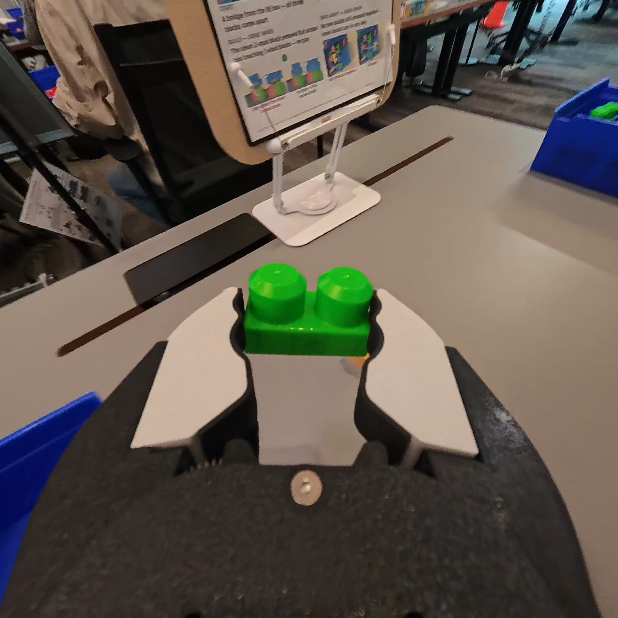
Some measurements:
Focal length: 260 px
distance from camera to pixel (553, 27) (inches)? A rough figure will do. Leave out the unit. 137
How far apart are the white stand at pixel (317, 207) and the grey table at pixel (468, 267) in real space, point to point (inches)? A rough figure will do. Leave out the unit. 11
Identify the one closer to the camera: the green block at pixel (306, 319) or the grey table at pixel (468, 267). green block
Work out how far pixel (553, 27) is from the green block at pixel (306, 319). [inches] A rough figure will do. Leave out the unit. 237
Say how far pixel (509, 320) is from pixel (200, 303). [inches] A rough figure will do. Leave out the unit. 17
how far away is the white stand at pixel (317, 207) from the camera in this shot
[inches] A rough figure will do. Leave out the unit. 20
